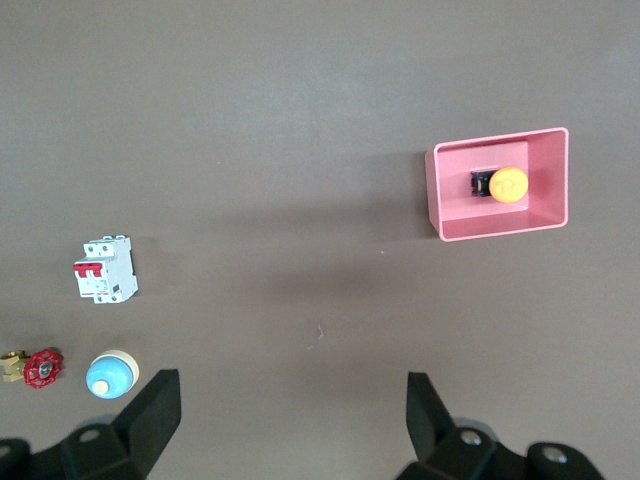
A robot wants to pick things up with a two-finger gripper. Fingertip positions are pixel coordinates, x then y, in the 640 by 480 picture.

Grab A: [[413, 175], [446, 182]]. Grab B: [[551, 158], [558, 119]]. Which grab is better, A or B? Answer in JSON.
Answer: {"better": "A", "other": "finger_hits_object"}

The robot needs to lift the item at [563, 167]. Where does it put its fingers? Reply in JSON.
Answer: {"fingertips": [[486, 210], [487, 244]]}

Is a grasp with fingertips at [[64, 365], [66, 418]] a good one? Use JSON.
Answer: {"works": false, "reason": "misses"}

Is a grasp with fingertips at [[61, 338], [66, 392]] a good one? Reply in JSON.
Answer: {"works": false, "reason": "misses"}

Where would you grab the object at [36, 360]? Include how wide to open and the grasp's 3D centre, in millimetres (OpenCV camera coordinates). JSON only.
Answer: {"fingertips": [[44, 337], [51, 391]], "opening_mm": 83, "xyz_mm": [-377, 170, 527]}

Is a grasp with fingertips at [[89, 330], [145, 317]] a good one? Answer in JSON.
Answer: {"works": false, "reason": "misses"}

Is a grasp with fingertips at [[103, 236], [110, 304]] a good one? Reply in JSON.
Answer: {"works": true}

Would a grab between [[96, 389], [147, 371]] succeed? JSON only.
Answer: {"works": true}

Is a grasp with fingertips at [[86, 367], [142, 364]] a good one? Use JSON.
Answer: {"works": true}

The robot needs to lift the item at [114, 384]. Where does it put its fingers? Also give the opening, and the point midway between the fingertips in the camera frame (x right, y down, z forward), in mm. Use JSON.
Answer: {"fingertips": [[91, 352], [138, 389]], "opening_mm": 81, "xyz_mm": [-289, 181, 536]}

